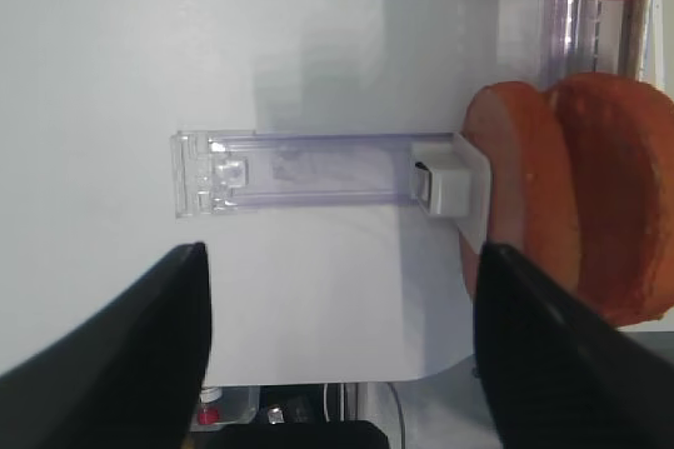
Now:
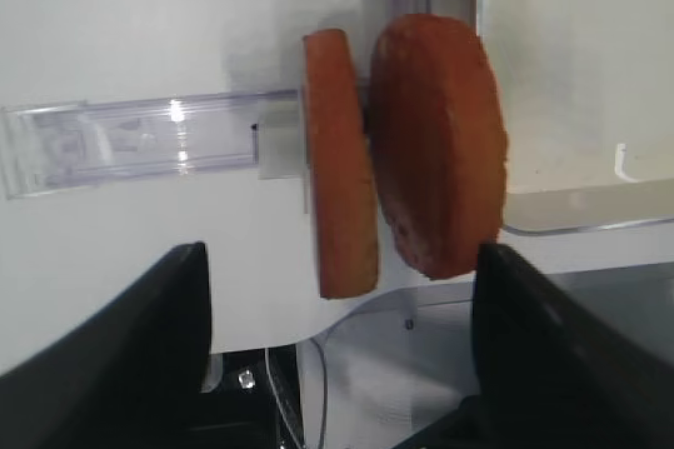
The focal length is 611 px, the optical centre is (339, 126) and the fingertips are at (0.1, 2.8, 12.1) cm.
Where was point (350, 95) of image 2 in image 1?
[562, 144]
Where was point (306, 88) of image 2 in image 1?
[516, 134]
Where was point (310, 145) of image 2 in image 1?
[520, 188]
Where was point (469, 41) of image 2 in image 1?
[666, 103]
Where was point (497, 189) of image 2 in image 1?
out of view
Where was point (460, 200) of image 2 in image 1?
[659, 252]
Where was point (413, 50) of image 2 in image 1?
[601, 107]
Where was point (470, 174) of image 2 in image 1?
[672, 228]
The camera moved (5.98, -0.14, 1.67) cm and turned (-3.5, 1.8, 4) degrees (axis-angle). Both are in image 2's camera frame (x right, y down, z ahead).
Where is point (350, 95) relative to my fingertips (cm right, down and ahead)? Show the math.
Match in image 1: (562, 144)
Lens distortion: small
Corrected for the turn = (562, 144) rotated by (3.5, -1.8, -4) degrees = (540, 92)
Parallax in x = 540 − 350 = 190 px
Pixels from centre = 540 − 339 = 201 px
Depth = (focal length × move right − pixels from centre × move ahead) / parallax = (611 × 5.98 − 201 × 1.67) / 190 = (3653.78 − 335.67) / 190 = 3318.11 / 190 = 17.5 cm
Right of the camera = (x − centre x) × depth / focal length = (350 − 339) × 17.5 / 611 = 0.3 cm
Down from the camera = (y − centre y) × depth / focal length = (95 − 126) × 17.5 / 611 = -0.9 cm
Offset = (right, down, depth) − fingertips = (0.3, -0.9, 17.5) − (0.1, 2.8, 12.1) = (0.2, -3.7, 5.4) cm
Would closing now pinch that exact spot? no
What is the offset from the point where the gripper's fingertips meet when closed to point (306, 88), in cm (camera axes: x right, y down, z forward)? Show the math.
Match in image 1: (516, 134)
Lens distortion: small
Corrected for the turn = (516, 134) rotated by (3.5, -1.8, -4) degrees = (494, 85)
Parallax in x = 494 − 306 = 188 px
Pixels from centre = 494 − 339 = 155 px
Depth = (focal length × move right − pixels from centre × move ahead) / parallax = (611 × 5.98 − 155 × 1.67) / 188 = (3653.78 − 258.85) / 188 = 3394.93 / 188 = 18.1 cm
Right of the camera = (x − centre x) × depth / focal length = (306 − 339) × 18.1 / 611 = -1.0 cm
Down from the camera = (y − centre y) × depth / focal length = (88 − 126) × 18.1 / 611 = -1.1 cm
Offset = (right, down, depth) − fingertips = (-1.0, -1.1, 18.1) − (0.1, 2.8, 12.1) = (-1.1, -3.9, 6.0) cm
Would closing now pinch that exact spot? no
